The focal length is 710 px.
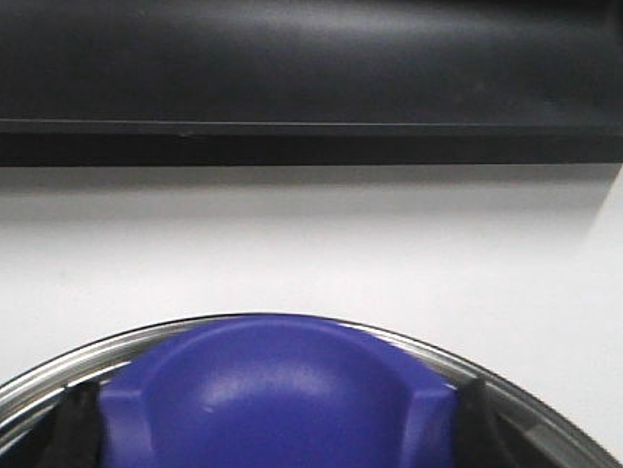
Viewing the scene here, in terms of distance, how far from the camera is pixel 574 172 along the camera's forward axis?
50.0 cm

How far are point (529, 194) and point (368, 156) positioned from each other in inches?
6.44

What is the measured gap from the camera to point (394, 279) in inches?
18.77

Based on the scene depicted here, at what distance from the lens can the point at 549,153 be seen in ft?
1.358

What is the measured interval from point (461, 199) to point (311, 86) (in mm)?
153

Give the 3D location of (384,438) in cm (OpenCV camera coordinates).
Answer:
(1.1, 3.1, 11.0)

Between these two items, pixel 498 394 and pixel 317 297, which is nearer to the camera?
pixel 498 394

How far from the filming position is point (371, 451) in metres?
0.109

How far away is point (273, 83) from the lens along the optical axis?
36.7cm

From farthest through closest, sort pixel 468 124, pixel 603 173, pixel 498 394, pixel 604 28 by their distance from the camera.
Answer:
pixel 603 173 → pixel 604 28 → pixel 468 124 → pixel 498 394

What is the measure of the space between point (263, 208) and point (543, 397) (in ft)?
0.854

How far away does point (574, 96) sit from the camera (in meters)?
0.427

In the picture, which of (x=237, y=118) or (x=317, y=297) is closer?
(x=237, y=118)

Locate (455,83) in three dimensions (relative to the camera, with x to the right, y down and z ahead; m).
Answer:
(0.080, -0.084, 0.404)

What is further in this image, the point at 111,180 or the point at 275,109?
the point at 111,180

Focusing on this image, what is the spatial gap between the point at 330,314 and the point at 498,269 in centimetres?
12.3

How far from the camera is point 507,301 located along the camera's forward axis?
0.507 metres

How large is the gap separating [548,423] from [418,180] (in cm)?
29.2

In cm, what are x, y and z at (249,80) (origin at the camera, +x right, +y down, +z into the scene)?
(-3.2, -7.8, 36.3)

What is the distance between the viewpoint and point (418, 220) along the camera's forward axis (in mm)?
472

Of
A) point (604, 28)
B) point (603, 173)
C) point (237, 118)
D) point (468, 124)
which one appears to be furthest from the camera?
point (603, 173)

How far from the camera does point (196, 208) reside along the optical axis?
1.389 feet

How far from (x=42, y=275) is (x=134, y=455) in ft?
1.079
